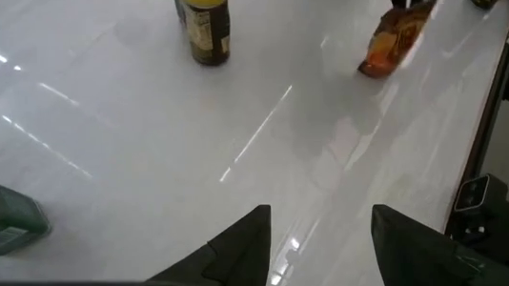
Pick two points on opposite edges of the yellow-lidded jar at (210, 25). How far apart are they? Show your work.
Physical size ≈ 4.6 cm
Opposite edges: (186, 27), (229, 24)
Size in pixels = √((229 - 186)² + (27 - 24)²) = 43 px
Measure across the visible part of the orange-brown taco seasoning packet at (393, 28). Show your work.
Physical size ≈ 4.6 cm
Opposite edges: (380, 21), (414, 40)
Size in pixels = √((414 - 380)² + (40 - 21)²) = 39 px
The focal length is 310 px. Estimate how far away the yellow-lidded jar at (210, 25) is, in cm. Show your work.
Distance from the camera = focal length · physical size / size in pixels = 310 · 4.6 / 43 = 33.2 cm
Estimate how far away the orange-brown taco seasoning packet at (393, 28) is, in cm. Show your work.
Distance from the camera = focal length · physical size / size in pixels = 310 · 4.6 / 39 = 36.6 cm
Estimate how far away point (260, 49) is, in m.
0.413
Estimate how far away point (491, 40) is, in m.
0.494
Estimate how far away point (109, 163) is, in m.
0.328
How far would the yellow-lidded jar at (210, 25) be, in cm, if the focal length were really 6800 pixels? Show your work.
Distance from the camera = focal length · physical size / size in pixels = 6800 · 4.6 / 43 = 727.4 cm
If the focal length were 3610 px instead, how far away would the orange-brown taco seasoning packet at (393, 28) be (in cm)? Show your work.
Distance from the camera = focal length · physical size / size in pixels = 3610 · 4.6 / 39 = 425.8 cm
